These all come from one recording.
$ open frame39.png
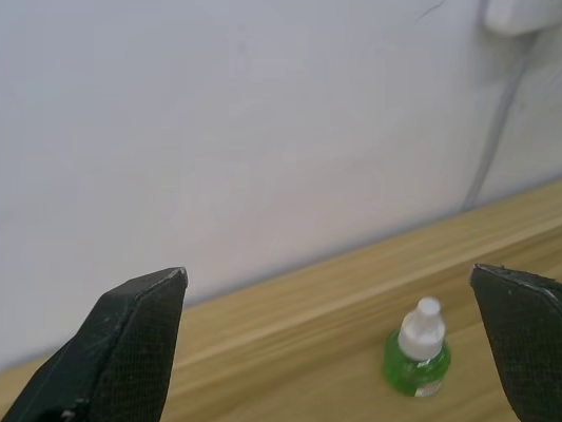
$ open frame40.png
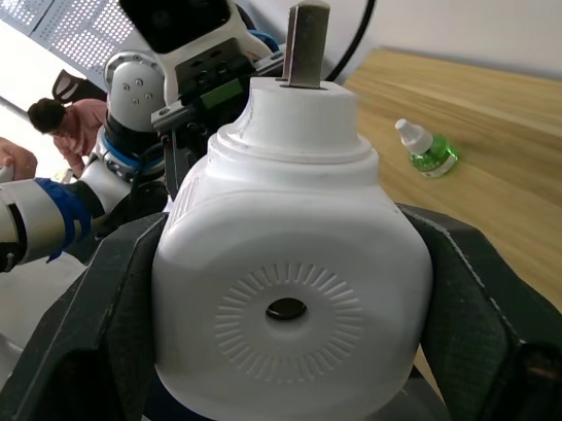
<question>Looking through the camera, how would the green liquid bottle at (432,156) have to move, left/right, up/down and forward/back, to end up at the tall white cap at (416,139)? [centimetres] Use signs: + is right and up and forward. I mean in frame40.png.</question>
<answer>(-2.0, +1.7, -0.5)</answer>
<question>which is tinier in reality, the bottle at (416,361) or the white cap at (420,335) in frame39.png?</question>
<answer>white cap</answer>
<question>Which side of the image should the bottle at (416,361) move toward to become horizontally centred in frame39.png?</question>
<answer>left</answer>
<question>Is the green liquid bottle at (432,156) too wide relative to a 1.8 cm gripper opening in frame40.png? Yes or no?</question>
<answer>Yes</answer>
